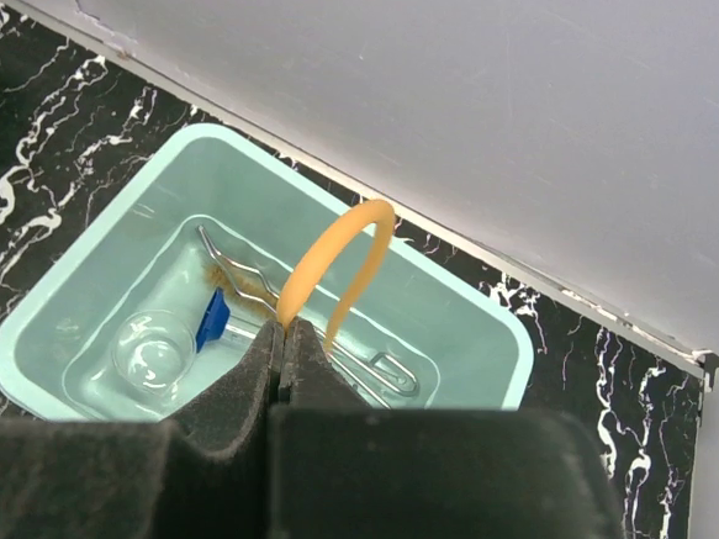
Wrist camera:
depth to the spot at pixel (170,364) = 42.7 cm
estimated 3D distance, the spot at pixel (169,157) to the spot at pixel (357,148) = 24.4 cm
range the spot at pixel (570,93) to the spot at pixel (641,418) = 35.0 cm
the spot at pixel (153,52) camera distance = 52.6 cm
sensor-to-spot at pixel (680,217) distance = 49.2 cm
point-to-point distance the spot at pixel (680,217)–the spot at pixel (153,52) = 52.2 cm
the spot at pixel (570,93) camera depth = 42.3 cm
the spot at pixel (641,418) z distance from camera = 57.4 cm
